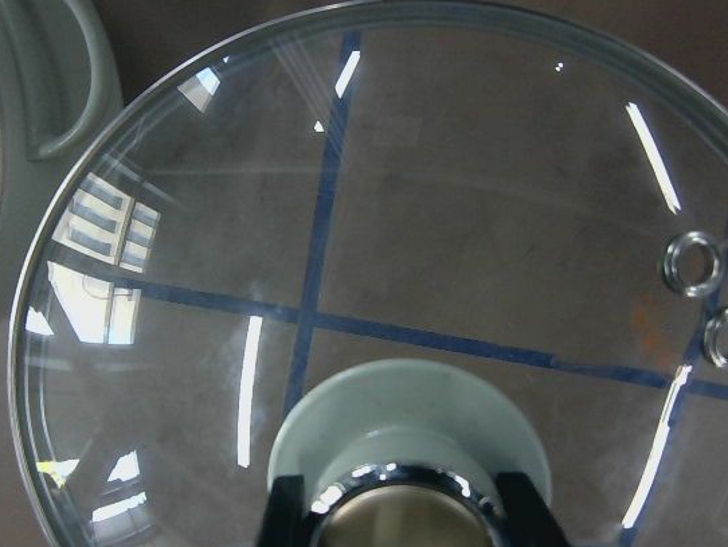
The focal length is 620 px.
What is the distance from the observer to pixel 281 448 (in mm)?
157

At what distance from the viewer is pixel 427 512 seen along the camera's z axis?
129 millimetres

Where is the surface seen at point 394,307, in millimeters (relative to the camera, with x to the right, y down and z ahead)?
(18, 20, 362)

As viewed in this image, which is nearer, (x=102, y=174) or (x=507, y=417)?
(x=507, y=417)

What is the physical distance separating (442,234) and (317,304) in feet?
0.268

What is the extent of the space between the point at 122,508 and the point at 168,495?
0.059 feet

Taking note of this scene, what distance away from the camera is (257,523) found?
0.813ft

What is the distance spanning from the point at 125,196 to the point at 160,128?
0.026 meters

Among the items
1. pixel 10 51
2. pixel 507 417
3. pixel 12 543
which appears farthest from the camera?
pixel 12 543

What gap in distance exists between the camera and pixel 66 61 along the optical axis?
25.5 centimetres

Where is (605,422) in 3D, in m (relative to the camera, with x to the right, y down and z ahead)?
(0.142, 0.088, 0.366)

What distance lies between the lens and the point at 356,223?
341mm

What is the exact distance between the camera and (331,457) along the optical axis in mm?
151

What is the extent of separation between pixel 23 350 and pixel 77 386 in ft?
0.075

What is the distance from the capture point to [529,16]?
181 millimetres

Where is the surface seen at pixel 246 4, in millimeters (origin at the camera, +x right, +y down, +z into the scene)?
(-64, -147, 338)

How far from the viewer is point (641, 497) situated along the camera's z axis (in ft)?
1.246

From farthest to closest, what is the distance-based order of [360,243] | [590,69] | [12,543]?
[12,543] > [360,243] > [590,69]

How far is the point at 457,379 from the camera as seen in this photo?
15.7cm

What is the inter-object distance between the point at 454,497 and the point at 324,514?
0.028 meters

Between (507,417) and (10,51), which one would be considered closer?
(507,417)

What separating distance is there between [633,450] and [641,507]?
0.038 m

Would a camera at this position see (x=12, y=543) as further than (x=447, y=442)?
Yes
